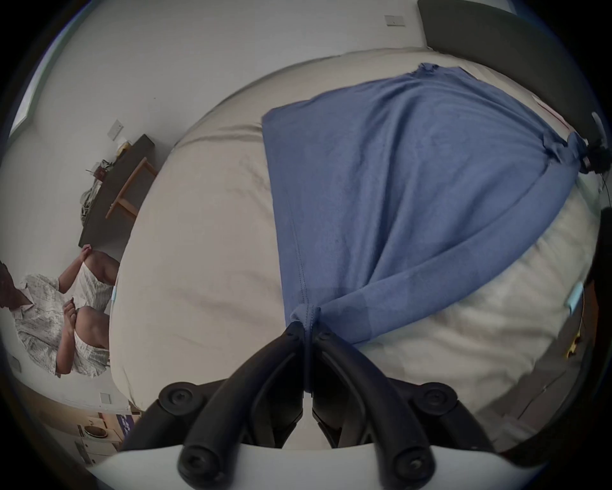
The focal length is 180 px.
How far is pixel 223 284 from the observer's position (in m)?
0.21

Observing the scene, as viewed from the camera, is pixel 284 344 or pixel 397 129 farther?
pixel 397 129

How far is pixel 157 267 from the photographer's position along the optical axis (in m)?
0.30

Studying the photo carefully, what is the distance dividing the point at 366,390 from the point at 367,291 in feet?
0.29

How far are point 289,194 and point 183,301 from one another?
8.90 inches

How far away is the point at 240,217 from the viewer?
255 millimetres

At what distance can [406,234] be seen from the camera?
0.15 m

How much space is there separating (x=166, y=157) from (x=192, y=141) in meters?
0.80

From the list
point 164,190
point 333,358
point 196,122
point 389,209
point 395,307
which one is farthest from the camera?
point 196,122

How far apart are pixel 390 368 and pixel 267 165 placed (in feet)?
1.08

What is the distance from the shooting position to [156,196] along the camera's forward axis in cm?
50.7

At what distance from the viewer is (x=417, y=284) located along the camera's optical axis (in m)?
0.12

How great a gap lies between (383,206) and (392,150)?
0.09m

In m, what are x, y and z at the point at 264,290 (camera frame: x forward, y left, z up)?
(0.190, 0.046, -0.048)

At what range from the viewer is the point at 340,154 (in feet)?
0.72

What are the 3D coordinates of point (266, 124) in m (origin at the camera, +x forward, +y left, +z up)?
(0.365, 0.095, 0.289)

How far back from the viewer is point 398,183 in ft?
0.58

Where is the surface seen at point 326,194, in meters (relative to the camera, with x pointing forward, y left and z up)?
(0.204, -0.023, 0.060)

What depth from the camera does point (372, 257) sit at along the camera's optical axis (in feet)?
0.50

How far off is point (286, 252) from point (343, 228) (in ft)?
0.22

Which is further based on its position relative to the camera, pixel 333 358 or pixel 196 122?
pixel 196 122

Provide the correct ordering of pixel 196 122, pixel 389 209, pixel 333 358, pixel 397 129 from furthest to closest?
pixel 196 122
pixel 397 129
pixel 389 209
pixel 333 358

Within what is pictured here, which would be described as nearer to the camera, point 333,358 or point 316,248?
point 333,358
